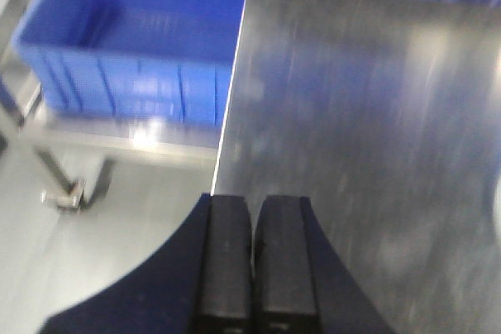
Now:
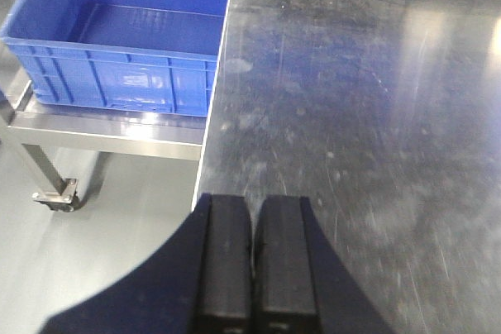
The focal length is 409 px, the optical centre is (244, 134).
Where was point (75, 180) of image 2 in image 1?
[83, 182]
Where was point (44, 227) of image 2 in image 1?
[51, 226]
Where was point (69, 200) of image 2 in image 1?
[77, 201]
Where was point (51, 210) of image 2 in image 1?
[58, 210]
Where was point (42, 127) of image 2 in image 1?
[52, 130]
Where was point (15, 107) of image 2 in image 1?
[24, 111]
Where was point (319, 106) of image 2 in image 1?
[331, 127]
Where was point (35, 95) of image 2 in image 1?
[44, 100]
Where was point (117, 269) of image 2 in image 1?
[122, 270]
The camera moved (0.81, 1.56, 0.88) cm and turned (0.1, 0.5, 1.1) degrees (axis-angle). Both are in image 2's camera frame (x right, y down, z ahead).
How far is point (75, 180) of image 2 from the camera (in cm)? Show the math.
Match in image 1: (83, 182)
Lens distortion: small
Corrected for the turn = (83, 182) rotated by (-0.1, -0.5, -1.1) degrees = (80, 186)
Parallax in y = 186 - 180 = 6 px, too small to triangulate
Depth: about 108.9 cm
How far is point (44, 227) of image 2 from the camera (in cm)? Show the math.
Match in image 1: (51, 226)
Lens distortion: small
Corrected for the turn = (51, 226) rotated by (-0.1, -0.5, -1.1) degrees = (48, 231)
Parallax in x = 48 - 44 = 4 px, too small to triangulate
Depth: about 111.5 cm
